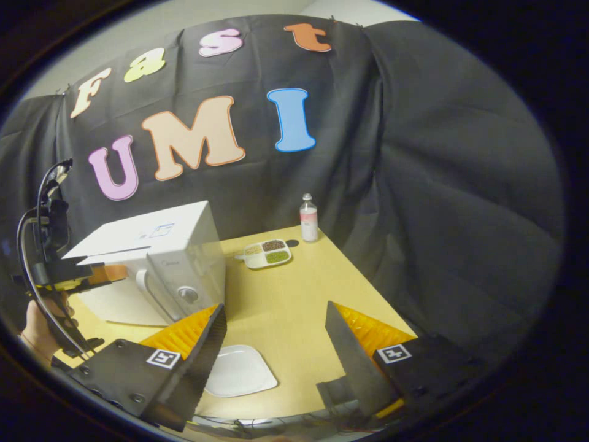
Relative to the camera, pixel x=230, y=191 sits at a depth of 0.724 m.
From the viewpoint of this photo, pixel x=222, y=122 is 0.603 m away.
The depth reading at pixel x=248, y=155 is 0.688 m.
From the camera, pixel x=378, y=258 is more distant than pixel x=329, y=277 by 0.426 m.
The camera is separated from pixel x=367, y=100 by 0.677 m.
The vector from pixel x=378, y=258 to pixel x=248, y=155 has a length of 0.819 m.
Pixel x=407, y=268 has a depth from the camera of 0.763 m.
